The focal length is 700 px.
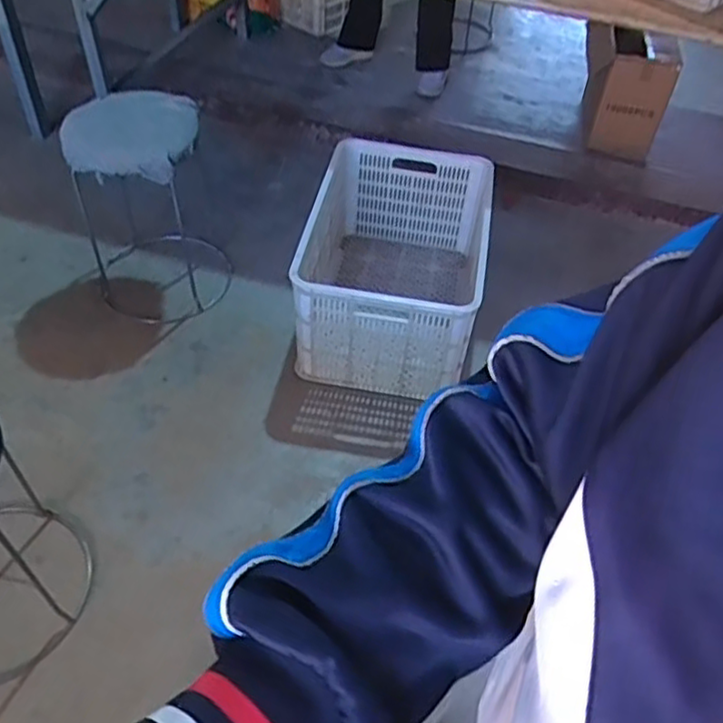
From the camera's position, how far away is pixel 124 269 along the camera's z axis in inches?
73.52

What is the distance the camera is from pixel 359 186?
1881 mm

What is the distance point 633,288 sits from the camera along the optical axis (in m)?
0.29

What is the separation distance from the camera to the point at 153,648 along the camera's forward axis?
123.3cm

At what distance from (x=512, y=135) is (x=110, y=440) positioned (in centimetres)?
178.4

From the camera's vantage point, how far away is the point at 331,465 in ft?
4.95

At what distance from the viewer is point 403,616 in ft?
0.95

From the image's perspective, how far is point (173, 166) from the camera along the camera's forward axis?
1.50 meters

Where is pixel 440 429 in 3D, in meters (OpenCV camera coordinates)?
(0.039, 0.033, 0.339)

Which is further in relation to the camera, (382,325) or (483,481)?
(382,325)

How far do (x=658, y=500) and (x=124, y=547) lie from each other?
130.8 centimetres

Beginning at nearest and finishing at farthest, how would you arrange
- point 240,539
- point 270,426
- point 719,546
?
1. point 719,546
2. point 240,539
3. point 270,426

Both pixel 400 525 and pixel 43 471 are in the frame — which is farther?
pixel 43 471

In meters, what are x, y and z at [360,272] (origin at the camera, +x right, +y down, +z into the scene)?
(-0.003, -0.250, 1.942)

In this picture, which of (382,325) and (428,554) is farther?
(382,325)

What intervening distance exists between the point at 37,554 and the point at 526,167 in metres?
1.82

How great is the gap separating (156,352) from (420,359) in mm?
622

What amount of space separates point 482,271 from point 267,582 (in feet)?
4.63

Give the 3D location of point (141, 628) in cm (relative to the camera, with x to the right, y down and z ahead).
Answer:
(-39.2, 47.6, 125.5)

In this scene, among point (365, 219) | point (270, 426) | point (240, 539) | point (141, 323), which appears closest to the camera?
point (240, 539)

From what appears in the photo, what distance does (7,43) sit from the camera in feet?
6.66

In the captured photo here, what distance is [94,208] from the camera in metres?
1.69

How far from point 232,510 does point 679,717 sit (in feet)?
4.22
